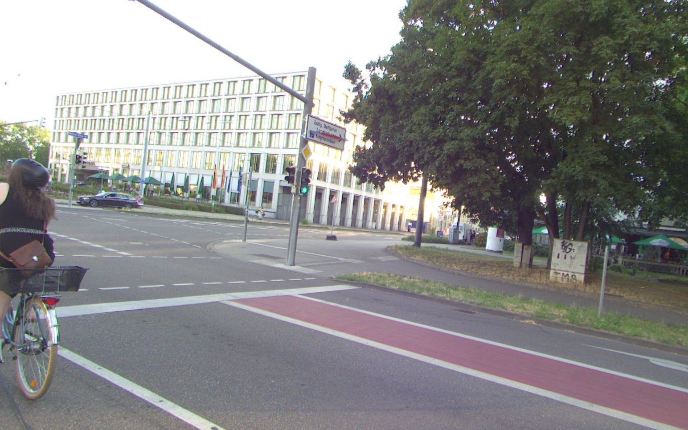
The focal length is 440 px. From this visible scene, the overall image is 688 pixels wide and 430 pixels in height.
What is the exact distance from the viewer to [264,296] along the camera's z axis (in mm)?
8822

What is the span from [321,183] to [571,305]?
63510 millimetres

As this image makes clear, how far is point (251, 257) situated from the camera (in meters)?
16.3

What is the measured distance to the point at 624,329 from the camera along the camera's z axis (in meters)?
8.90

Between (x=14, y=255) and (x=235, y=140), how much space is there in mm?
77508

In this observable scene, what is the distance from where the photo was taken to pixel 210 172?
266 feet

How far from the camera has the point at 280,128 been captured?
238ft

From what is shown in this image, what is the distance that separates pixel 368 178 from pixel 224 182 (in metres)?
55.0

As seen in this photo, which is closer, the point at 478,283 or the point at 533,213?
the point at 478,283

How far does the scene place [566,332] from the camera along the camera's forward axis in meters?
8.83

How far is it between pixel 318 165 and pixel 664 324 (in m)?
65.1

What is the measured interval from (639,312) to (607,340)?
4.69 metres

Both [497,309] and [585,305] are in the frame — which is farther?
[585,305]

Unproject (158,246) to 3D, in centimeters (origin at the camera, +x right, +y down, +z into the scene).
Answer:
(-655, 107, 1597)

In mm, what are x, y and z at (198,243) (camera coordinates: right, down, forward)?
(-6038, 1164, 18688)

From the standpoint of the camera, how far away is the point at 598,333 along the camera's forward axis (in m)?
8.72

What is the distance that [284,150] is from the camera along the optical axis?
234 ft

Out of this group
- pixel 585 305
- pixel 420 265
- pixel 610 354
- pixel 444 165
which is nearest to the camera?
pixel 610 354

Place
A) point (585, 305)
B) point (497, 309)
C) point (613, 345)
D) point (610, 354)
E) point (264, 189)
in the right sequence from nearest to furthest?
point (610, 354)
point (613, 345)
point (497, 309)
point (585, 305)
point (264, 189)

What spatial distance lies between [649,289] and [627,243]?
26197 millimetres

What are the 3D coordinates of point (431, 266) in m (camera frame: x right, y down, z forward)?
(3.65, 2.06, 18.16)

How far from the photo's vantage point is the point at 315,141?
14.6 m

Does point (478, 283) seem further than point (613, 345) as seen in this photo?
Yes
